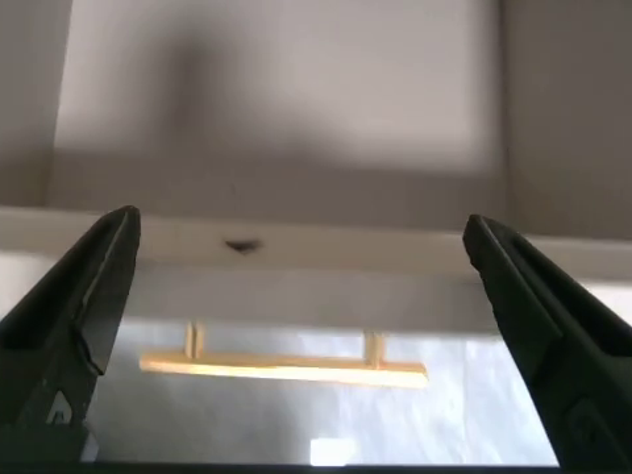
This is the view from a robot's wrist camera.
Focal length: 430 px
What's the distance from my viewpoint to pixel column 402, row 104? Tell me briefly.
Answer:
About 310 millimetres from the camera.
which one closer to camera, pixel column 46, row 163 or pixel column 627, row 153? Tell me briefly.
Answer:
It's pixel column 627, row 153.
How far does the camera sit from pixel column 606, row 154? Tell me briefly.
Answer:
Close to 231 millimetres.
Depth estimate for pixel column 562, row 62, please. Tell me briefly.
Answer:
Approximately 267 millimetres.
